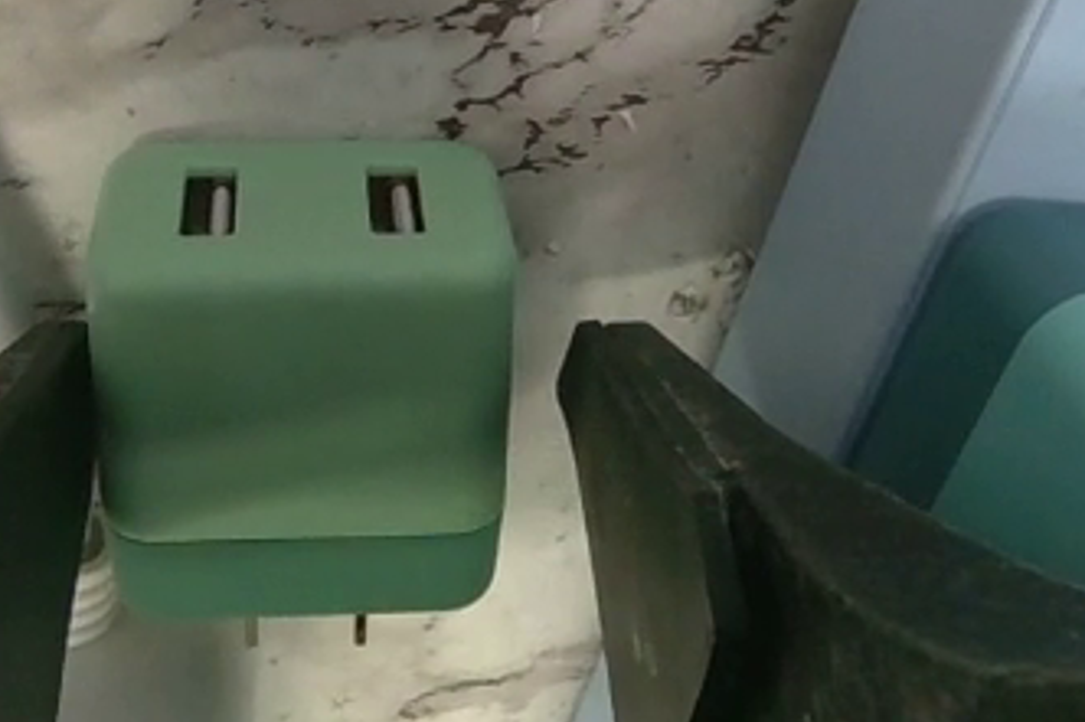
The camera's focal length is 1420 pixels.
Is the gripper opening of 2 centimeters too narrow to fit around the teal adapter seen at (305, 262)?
Yes
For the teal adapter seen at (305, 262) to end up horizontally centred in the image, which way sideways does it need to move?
right
